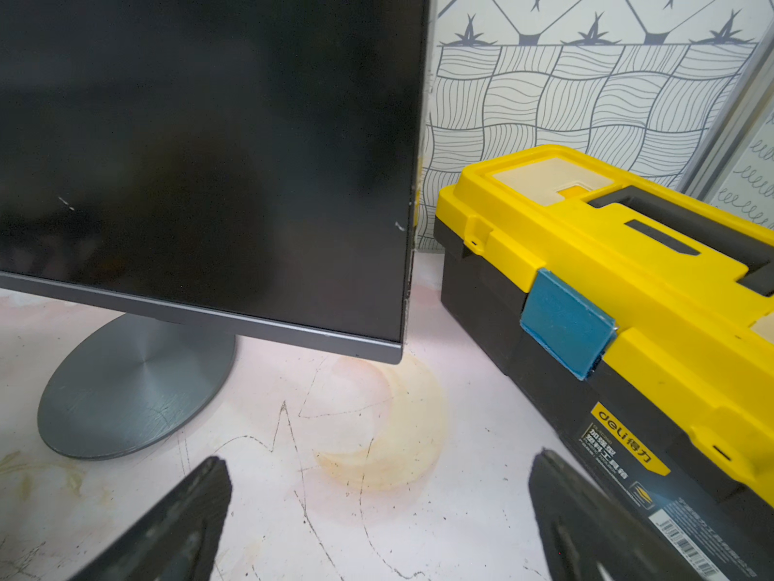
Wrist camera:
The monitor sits 141 millimeters from the gripper's fingertips.
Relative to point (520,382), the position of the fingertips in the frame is lower.
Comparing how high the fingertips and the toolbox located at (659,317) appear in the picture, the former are lower.
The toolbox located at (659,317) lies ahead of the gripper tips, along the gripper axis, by 104 millimeters.
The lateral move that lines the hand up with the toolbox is 169 millimeters right.
